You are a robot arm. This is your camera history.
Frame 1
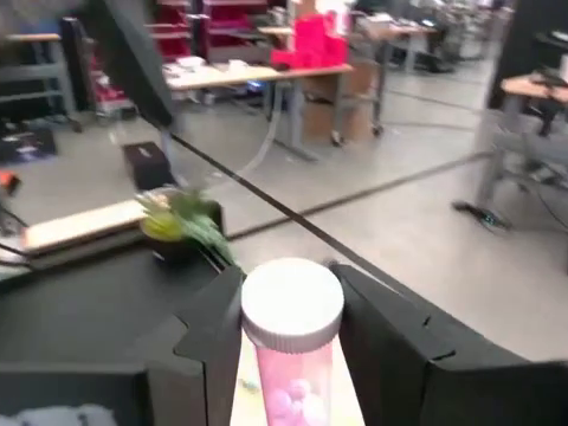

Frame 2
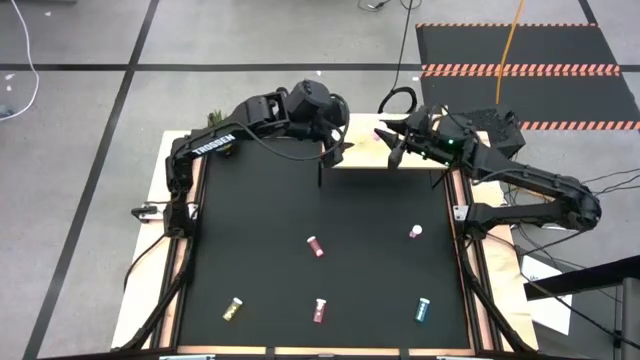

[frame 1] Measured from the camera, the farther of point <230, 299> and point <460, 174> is point <460, 174>.
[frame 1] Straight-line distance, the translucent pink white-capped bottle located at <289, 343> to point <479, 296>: 7 feet.
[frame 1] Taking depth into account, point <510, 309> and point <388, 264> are 2 feet apart.
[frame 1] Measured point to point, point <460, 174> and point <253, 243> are 6 feet apart.
